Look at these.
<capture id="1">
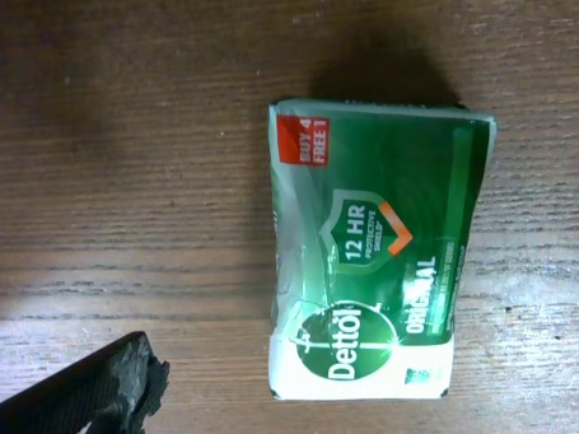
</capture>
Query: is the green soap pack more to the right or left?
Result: Right
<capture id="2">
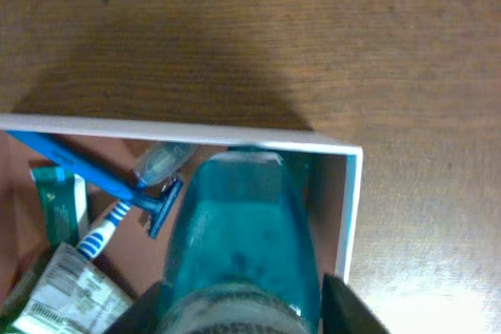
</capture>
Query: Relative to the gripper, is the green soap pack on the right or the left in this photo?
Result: Left
